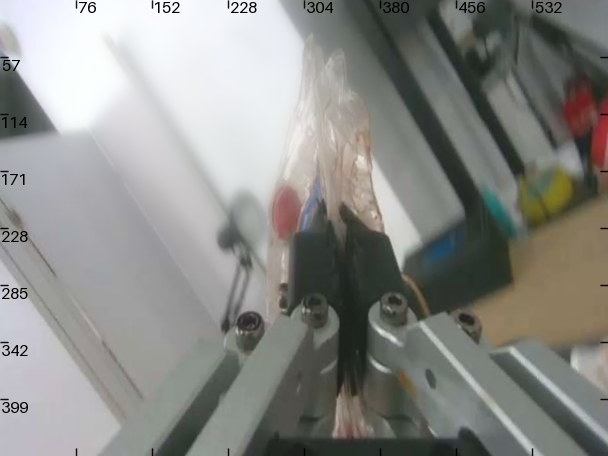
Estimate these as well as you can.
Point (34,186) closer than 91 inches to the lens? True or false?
True.
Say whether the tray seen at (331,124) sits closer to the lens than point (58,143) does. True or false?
True.
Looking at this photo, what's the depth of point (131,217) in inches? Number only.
50.3
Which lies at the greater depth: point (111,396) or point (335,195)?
point (111,396)
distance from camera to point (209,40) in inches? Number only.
35.3
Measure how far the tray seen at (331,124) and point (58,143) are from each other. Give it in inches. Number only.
55.1
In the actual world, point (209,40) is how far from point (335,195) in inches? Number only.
35.0
